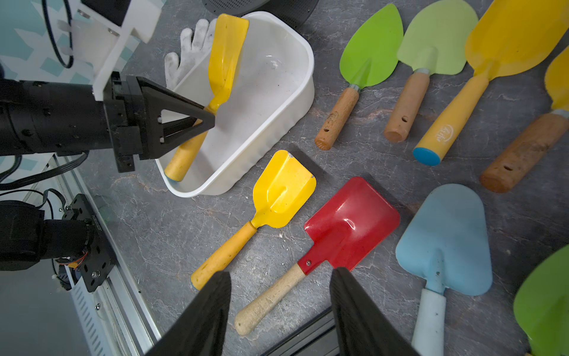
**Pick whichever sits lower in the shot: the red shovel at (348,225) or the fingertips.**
the fingertips

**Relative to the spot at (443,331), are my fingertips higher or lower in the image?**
higher

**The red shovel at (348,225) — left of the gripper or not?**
no

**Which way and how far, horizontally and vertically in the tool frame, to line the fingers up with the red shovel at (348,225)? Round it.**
right 3 inches, down 3 inches

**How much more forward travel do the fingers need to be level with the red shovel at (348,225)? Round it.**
5 inches

